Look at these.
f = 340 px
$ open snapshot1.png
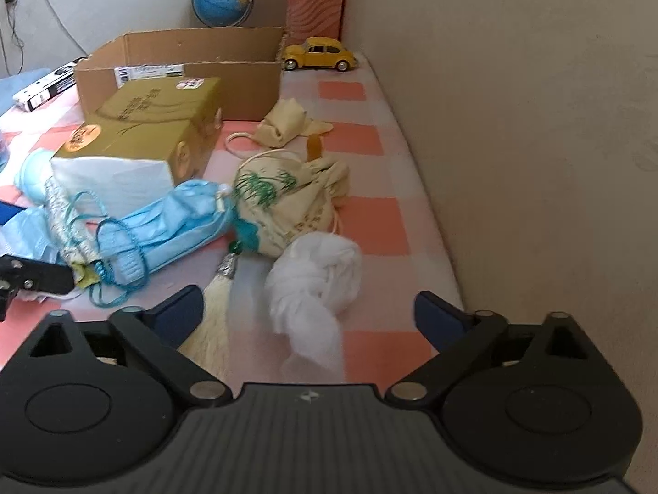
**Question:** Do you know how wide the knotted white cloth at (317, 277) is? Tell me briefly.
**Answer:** Maybe 0.04 meters.

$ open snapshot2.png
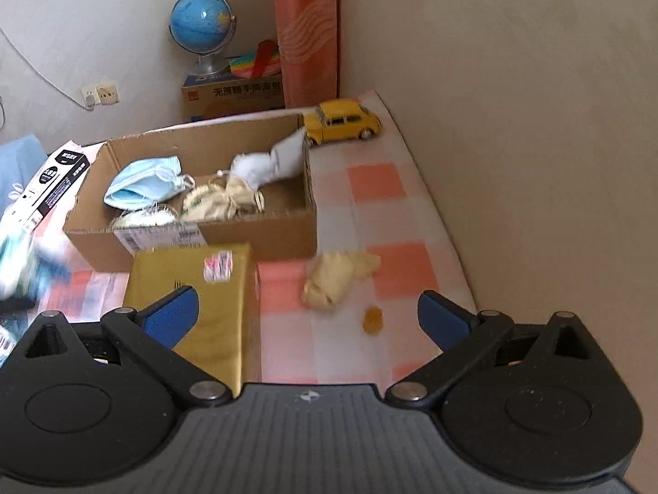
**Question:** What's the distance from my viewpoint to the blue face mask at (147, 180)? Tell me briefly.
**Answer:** Somewhere near 0.32 meters.

